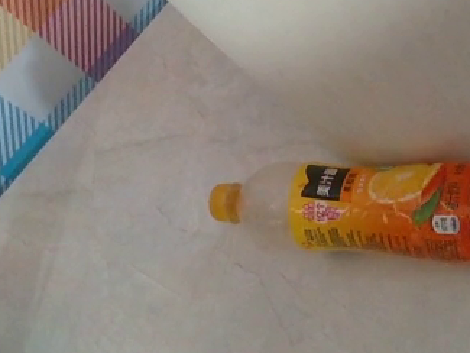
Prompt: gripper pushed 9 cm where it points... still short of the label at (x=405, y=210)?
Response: yes

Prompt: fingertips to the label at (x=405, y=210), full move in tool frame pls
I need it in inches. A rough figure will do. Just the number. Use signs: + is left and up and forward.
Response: [-4, -5, 8]

